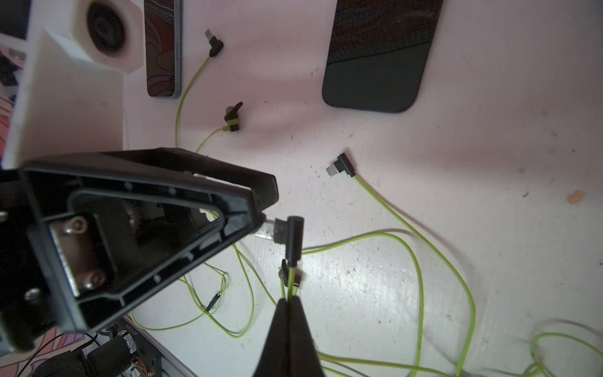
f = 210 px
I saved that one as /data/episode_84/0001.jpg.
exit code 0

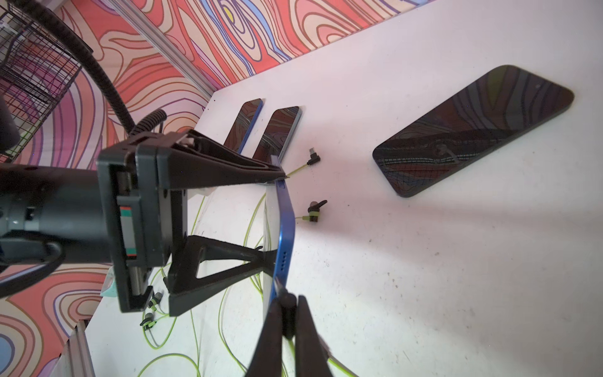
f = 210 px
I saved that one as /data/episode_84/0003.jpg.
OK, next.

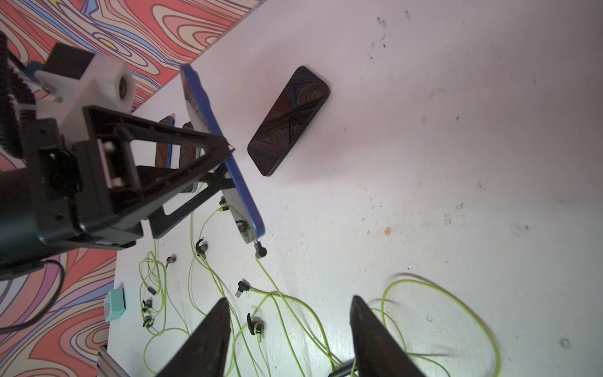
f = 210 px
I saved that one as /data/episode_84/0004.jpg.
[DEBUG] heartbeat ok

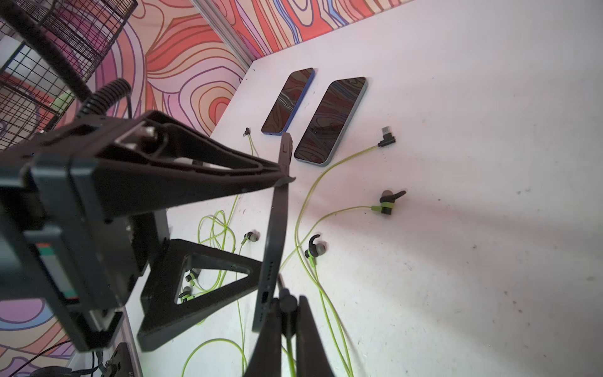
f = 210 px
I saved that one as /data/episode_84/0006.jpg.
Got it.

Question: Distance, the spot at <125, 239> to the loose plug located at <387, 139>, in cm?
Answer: 26.8

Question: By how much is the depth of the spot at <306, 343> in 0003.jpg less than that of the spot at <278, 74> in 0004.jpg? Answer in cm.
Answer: 27.8

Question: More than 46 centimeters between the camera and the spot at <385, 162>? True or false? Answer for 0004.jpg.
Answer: false

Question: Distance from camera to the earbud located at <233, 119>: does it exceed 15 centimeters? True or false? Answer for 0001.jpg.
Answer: true

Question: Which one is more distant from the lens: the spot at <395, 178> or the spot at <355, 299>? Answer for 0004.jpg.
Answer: spot at <395, 178>

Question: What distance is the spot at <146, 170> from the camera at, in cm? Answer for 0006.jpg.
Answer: 7.9

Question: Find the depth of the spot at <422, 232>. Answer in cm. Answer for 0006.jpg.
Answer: 20.2

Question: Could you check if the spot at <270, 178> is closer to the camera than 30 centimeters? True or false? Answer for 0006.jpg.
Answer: true

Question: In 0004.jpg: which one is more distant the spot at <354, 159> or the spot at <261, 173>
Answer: spot at <261, 173>

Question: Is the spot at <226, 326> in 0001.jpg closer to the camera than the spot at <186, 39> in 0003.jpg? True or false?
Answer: true

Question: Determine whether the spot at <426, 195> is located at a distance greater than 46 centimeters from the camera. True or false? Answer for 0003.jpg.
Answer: false

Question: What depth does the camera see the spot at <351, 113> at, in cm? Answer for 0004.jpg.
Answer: 26.0

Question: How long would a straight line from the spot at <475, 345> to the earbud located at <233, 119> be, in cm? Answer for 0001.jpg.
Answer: 27.6

